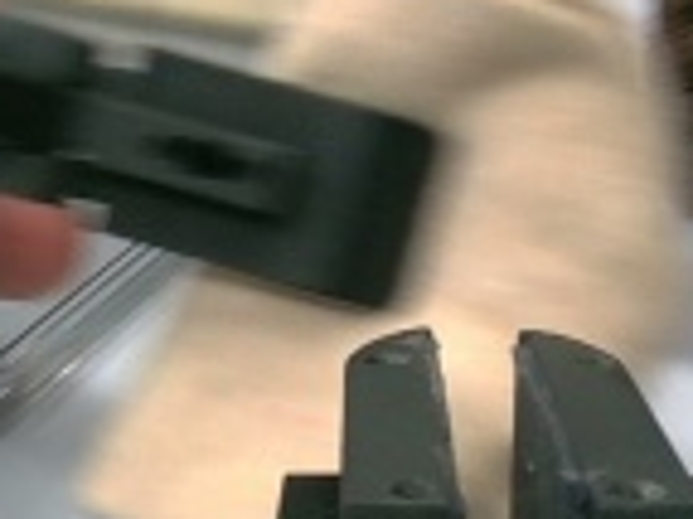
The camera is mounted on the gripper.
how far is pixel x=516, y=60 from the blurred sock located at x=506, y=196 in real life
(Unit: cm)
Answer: 1.7 centimeters
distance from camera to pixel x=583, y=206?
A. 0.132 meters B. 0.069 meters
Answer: A.
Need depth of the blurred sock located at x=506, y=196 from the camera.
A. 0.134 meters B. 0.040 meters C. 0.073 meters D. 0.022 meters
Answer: A.
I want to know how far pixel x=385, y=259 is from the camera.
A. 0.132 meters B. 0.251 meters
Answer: A.
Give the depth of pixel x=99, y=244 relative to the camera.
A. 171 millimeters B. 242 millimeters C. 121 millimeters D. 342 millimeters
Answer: B.
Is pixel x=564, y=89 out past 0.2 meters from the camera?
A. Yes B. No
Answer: B.
